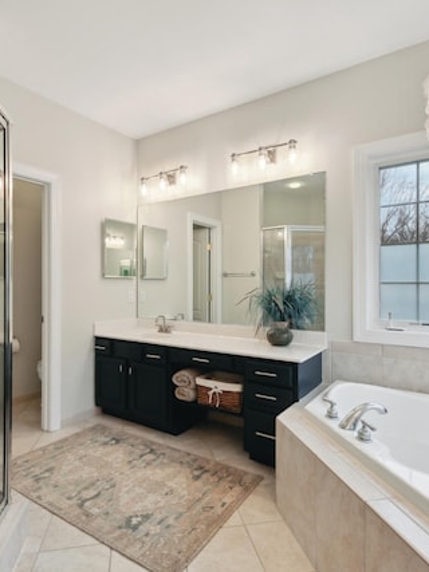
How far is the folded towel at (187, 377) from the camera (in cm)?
266.1
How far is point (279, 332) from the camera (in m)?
2.537
